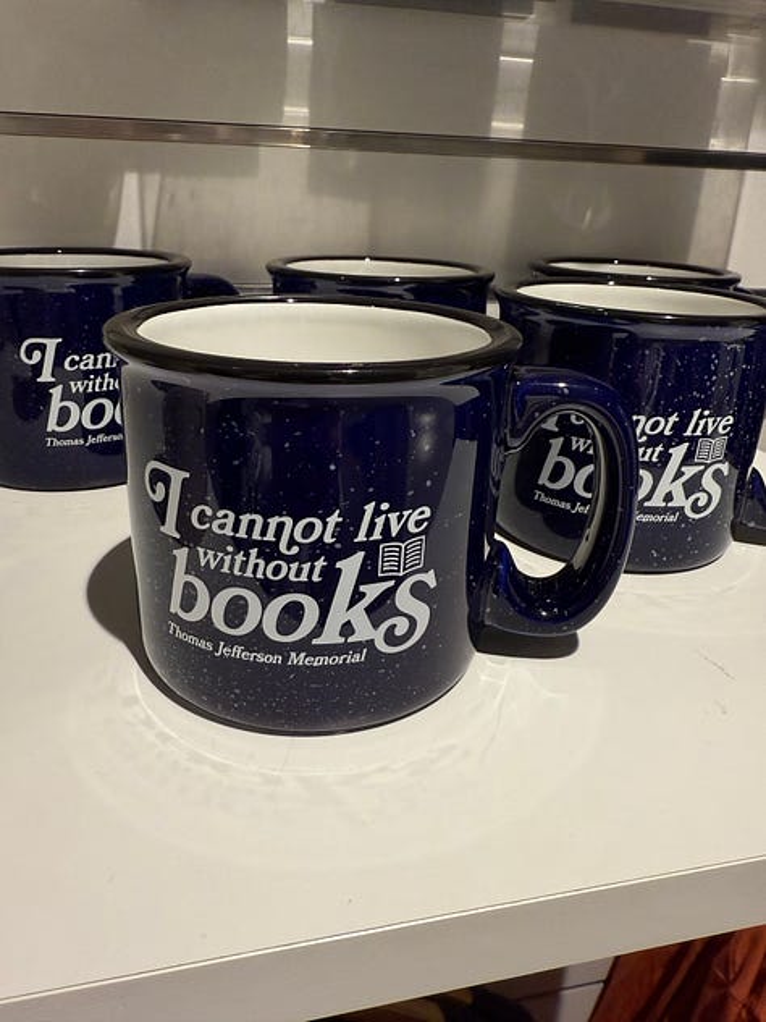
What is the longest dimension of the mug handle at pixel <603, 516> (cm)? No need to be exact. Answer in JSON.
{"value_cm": 7}
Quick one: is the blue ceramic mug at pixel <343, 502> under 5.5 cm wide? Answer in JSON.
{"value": false}
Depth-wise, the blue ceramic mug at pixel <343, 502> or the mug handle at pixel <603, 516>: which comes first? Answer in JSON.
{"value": "blue ceramic mug"}
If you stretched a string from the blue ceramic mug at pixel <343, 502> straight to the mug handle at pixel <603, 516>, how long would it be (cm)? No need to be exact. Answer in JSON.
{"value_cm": 9}
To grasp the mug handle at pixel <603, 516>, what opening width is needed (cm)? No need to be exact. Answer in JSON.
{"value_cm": 4}
